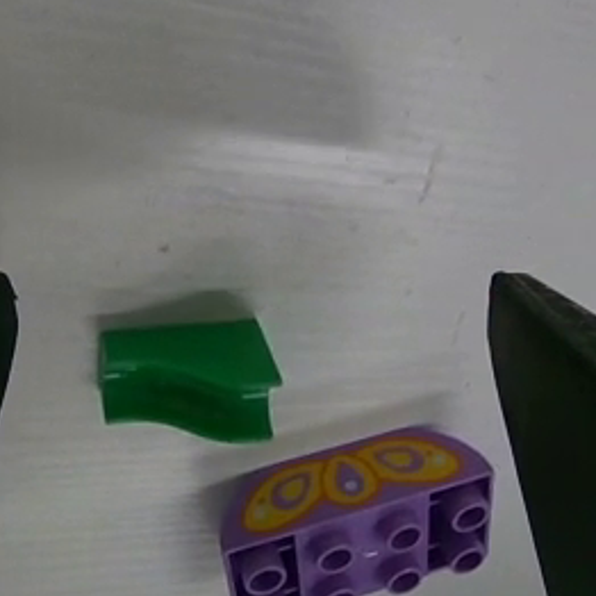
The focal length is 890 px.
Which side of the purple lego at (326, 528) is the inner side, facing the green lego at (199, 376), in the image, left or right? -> left
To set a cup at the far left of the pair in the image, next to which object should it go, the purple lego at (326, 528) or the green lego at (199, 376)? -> the green lego
